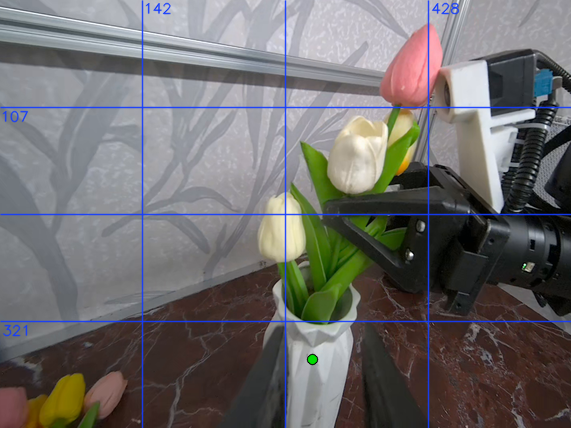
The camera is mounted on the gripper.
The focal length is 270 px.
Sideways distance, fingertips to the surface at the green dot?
0.8cm to the left
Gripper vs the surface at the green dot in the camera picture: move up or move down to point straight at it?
Down
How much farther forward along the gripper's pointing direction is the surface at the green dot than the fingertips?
Roughly 6.7cm
